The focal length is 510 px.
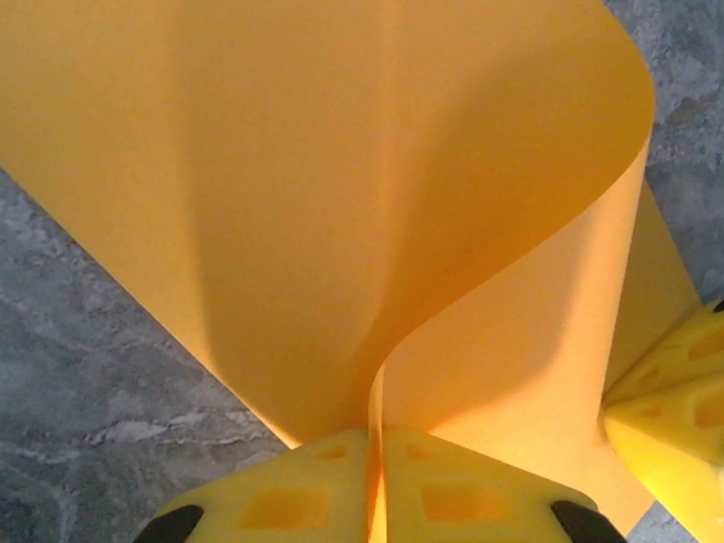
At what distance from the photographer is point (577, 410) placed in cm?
11.6

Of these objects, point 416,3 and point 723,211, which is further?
point 723,211

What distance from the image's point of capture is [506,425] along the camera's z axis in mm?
108

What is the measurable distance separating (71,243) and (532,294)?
85mm

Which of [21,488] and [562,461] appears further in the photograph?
[562,461]

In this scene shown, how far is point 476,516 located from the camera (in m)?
0.070

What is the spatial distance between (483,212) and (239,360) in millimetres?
54

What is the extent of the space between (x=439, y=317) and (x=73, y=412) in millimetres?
65

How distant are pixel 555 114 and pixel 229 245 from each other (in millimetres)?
71

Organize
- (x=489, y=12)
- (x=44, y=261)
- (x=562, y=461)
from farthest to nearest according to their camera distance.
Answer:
(x=562, y=461), (x=489, y=12), (x=44, y=261)

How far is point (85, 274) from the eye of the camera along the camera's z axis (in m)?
0.076

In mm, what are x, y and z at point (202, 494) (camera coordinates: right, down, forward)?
(-21, 30, 67)

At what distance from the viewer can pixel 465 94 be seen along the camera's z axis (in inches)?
3.74

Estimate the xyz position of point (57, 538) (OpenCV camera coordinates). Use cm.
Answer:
(-4.9, 4.2, 8.0)

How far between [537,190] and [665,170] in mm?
41

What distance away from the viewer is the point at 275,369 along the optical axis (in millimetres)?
89

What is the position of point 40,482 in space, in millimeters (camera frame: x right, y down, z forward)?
(-50, 33, 78)

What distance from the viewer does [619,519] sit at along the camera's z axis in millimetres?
132

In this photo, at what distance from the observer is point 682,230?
0.125 meters

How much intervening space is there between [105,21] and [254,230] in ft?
0.121

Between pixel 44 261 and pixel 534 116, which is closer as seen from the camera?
pixel 44 261

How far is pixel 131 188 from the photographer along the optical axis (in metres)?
0.076

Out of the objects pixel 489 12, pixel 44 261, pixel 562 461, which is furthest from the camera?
pixel 562 461
